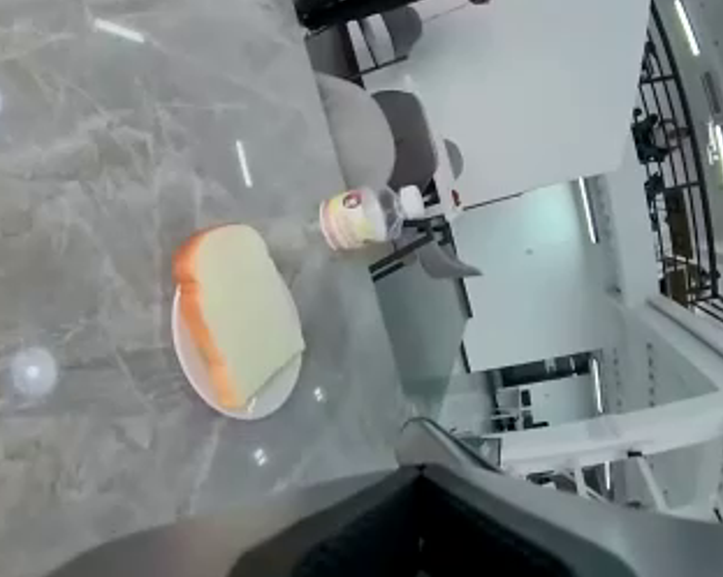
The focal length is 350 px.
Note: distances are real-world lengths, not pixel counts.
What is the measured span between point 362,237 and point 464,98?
2.703 m

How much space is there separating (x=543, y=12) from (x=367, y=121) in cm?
272.4

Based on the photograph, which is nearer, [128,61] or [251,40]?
[128,61]

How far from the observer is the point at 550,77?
2.274m

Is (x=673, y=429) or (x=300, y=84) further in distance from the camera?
(x=673, y=429)

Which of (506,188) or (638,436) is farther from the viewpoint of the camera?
(506,188)

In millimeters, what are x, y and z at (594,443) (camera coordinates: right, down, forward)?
(1492, 1029, 1849)

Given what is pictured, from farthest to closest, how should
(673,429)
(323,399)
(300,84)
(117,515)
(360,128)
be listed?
1. (673,429)
2. (360,128)
3. (300,84)
4. (323,399)
5. (117,515)

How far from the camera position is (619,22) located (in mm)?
1924

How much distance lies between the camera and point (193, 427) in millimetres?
241

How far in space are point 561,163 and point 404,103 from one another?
2023 millimetres

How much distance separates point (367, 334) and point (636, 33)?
3.317 meters

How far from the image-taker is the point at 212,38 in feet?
1.088

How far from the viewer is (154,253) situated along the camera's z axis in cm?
24.6

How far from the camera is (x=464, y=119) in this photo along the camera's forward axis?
8.520 feet

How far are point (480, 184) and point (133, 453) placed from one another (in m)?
2.954

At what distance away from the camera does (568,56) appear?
7.114 ft

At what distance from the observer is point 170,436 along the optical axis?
222 millimetres

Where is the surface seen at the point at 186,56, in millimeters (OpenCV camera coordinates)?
(-177, -224, 296)

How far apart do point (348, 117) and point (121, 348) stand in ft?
2.018

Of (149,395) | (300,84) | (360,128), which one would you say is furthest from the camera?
(360,128)

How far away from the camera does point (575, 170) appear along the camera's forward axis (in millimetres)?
2450

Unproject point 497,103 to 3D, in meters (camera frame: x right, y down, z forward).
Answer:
(1.053, -1.511, 2.479)
